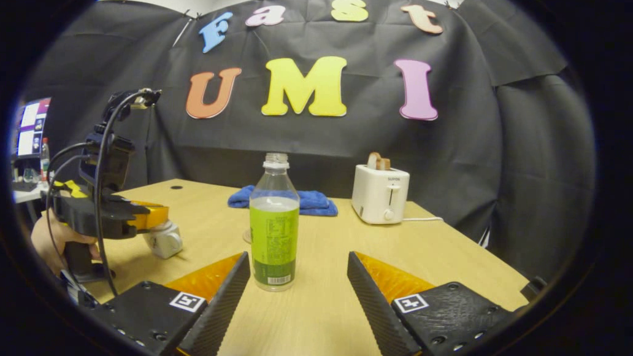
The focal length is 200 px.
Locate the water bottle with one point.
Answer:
[275,226]

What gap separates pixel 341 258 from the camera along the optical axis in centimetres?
34.3

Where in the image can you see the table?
[307,324]

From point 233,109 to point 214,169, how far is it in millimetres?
332

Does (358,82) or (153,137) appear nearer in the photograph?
(358,82)

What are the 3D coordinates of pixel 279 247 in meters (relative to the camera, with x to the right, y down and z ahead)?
(-0.042, 0.093, 0.217)

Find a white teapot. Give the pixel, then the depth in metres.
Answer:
(165, 241), 0.231 metres

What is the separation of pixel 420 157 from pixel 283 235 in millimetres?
668

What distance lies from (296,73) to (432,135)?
0.635 meters

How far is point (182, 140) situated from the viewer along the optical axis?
87.0cm

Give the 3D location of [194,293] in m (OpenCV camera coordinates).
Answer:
(-0.064, 0.073, 0.074)

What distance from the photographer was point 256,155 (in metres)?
0.791

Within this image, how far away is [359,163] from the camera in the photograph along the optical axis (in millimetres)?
730

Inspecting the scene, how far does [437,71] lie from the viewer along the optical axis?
0.615 metres

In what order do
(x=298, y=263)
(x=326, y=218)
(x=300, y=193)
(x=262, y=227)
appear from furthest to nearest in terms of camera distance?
(x=300, y=193), (x=326, y=218), (x=298, y=263), (x=262, y=227)

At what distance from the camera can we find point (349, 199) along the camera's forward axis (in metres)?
0.776

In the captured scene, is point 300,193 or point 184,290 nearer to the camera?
point 184,290

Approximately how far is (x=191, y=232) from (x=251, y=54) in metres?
0.952

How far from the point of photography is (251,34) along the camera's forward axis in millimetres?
774

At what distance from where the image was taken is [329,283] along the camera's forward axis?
26.1 cm
